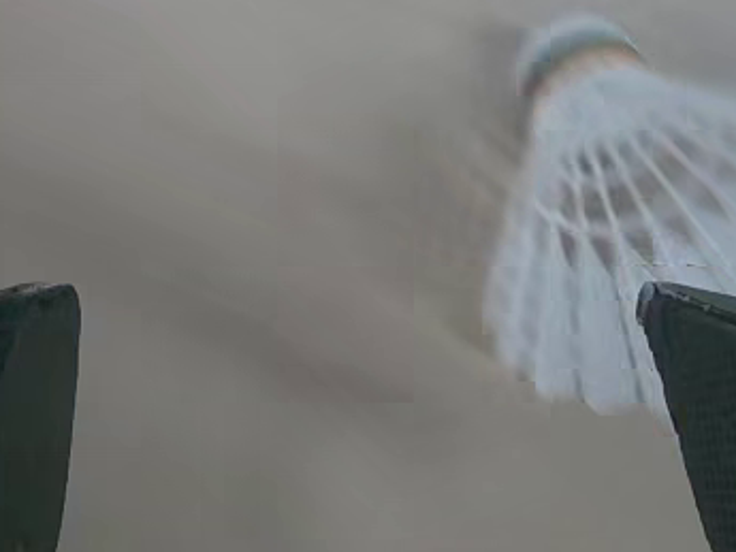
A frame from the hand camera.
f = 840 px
Work out how far the surface at (x=602, y=58) is from the surface at (x=500, y=173). (in cm)
5.5cm
Compute the depth of the surface at (x=438, y=237) in camera coordinates. (in cm)
18.0cm
what is distance of the surface at (x=688, y=163) to the camera
(in cm)
21.4cm
the depth at the surface at (x=602, y=58) (cm)?
22.6cm
How far is it from the surface at (x=688, y=163) over to the surface at (x=724, y=190) (cm)?
1.1cm
Looking at this photo, what's the depth of the surface at (x=500, y=173) (cm)?
19.6cm
I'm wondering how far the surface at (x=562, y=203) is from the surface at (x=510, y=282). (in cm)
2.9cm
the depth at the surface at (x=724, y=190) (cm)?
21.2cm
